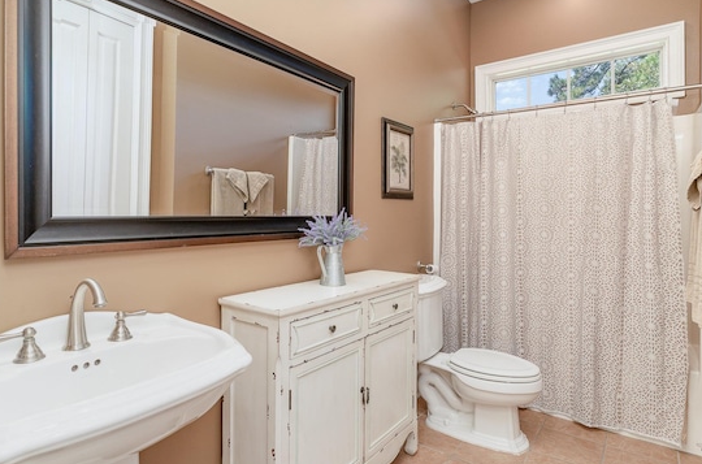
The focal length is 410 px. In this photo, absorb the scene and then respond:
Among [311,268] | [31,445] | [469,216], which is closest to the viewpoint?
[31,445]

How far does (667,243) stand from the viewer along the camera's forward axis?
2.23 meters

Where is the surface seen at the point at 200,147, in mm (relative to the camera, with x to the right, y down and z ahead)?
(-526, -297, 1400)

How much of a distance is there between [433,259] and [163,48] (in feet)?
7.46

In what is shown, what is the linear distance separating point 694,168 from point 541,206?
0.83m

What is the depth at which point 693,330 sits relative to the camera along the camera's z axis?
2.31 m

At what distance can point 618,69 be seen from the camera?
3.04 meters

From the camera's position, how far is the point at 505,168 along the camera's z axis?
2.74 metres

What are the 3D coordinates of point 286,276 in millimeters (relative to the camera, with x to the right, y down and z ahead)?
(-287, 194, 1812)

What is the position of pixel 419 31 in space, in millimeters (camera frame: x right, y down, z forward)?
(463, -1365, 2746)

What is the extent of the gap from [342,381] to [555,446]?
4.67ft

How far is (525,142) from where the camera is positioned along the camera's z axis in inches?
104

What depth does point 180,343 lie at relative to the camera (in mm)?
1160

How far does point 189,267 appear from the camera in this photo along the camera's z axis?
1401 millimetres

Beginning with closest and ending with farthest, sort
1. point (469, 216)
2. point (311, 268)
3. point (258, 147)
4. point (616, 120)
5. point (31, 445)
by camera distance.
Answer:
point (31, 445) → point (258, 147) → point (311, 268) → point (616, 120) → point (469, 216)

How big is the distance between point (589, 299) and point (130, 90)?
2.55 m

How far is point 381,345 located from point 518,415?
3.75ft

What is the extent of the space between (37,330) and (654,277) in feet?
8.94

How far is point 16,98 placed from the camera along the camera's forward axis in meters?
0.96

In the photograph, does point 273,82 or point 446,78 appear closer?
point 273,82

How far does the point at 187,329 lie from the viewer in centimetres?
121

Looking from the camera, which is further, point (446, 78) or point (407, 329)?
point (446, 78)

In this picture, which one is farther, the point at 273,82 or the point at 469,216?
the point at 469,216
